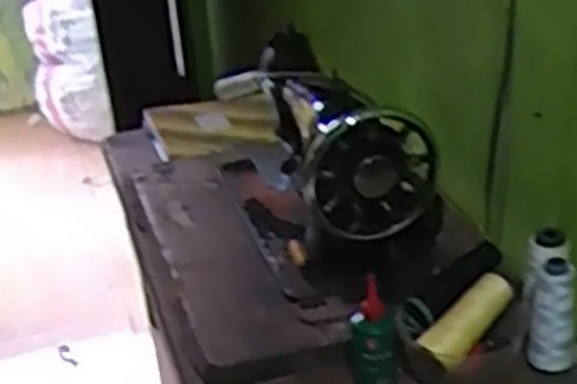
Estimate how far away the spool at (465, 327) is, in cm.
93.8
